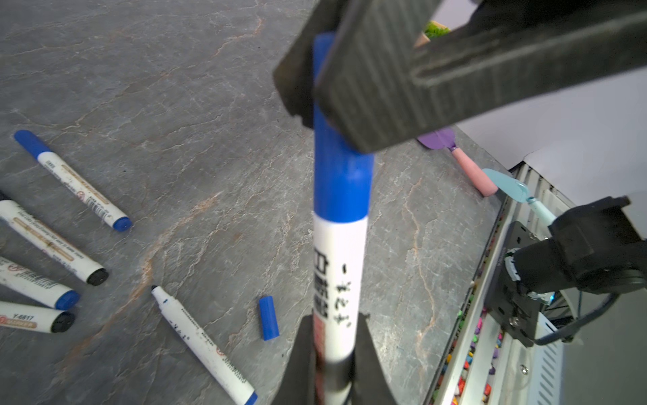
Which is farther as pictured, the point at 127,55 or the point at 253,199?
the point at 127,55

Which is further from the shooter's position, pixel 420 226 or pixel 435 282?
pixel 420 226

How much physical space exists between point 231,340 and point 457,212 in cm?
36.1

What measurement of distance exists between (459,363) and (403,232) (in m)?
0.152

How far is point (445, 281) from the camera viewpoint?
304mm

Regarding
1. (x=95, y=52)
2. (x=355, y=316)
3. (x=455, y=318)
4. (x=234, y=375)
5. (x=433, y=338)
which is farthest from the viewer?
(x=95, y=52)

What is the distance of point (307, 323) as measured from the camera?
7.6 cm

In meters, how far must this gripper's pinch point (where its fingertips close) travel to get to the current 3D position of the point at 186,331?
0.154

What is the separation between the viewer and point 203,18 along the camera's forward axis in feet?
1.359

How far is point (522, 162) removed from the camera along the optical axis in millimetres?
556

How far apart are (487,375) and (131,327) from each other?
365 mm

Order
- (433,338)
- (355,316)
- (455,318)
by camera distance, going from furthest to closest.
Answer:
(455,318) > (433,338) > (355,316)

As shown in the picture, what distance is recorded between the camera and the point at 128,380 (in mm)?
170

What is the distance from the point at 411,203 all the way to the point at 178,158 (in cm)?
32.1

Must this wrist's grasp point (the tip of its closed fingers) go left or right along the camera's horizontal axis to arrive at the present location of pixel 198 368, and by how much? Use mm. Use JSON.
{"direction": "left", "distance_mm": 105}

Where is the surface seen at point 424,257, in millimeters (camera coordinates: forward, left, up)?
(313, -132, -74)

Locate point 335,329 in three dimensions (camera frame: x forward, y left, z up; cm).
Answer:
(6.1, -0.2, -3.3)

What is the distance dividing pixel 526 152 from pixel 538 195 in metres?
0.102

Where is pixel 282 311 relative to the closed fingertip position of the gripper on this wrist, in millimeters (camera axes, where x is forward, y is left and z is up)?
(131, 44, -52)

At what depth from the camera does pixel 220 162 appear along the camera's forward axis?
283 mm

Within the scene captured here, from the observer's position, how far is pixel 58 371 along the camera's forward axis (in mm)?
162

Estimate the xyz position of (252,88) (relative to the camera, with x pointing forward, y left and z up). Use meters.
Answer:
(0.366, 0.121, 0.167)

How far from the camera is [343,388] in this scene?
65 millimetres

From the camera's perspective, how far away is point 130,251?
210 mm

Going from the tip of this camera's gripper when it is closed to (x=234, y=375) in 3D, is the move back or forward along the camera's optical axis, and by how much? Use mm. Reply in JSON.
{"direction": "forward", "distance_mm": 86}

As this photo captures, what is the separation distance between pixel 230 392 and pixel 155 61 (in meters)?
0.399

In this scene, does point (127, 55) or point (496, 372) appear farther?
point (127, 55)
